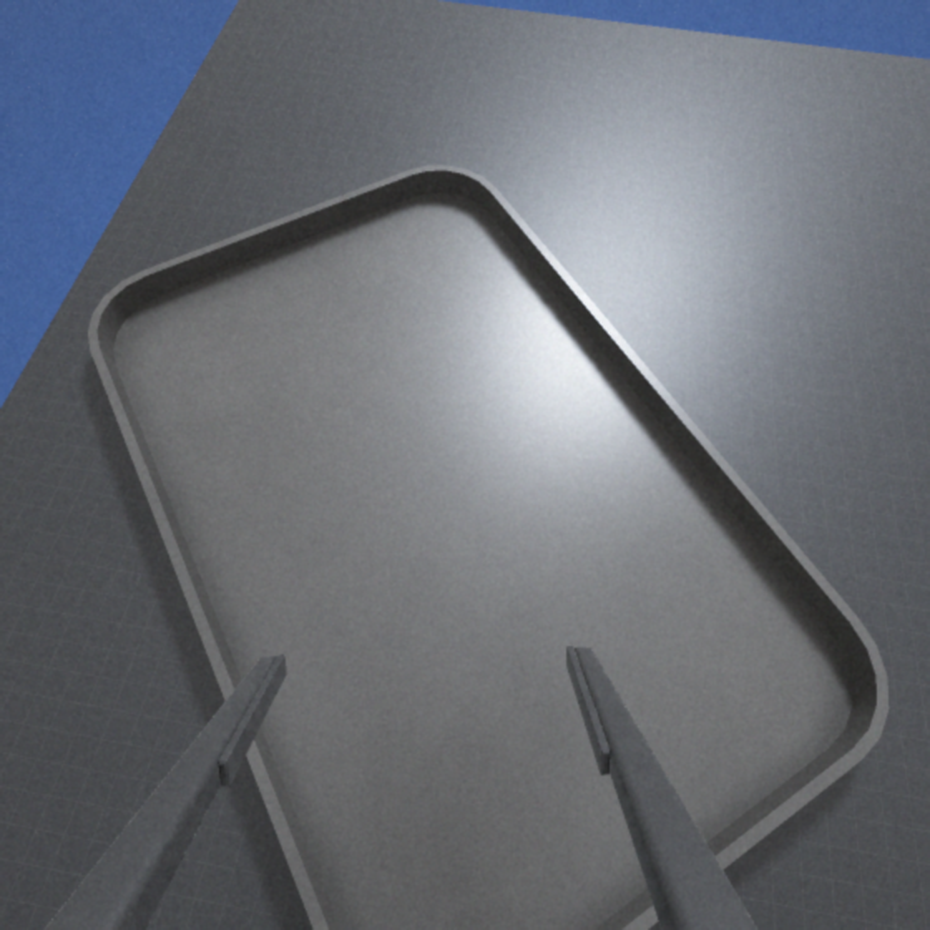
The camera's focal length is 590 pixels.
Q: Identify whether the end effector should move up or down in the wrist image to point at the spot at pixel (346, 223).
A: Up.
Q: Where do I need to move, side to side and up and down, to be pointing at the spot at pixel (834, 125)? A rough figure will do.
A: Right: 209 millimetres; up: 179 millimetres.
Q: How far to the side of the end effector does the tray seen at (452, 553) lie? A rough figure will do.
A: Right: 5 millimetres.
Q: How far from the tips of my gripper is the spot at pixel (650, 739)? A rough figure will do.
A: Around 97 millimetres.
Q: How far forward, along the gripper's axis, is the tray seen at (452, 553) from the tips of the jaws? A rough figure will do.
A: Around 80 millimetres.
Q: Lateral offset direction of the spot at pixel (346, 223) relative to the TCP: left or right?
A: Left.
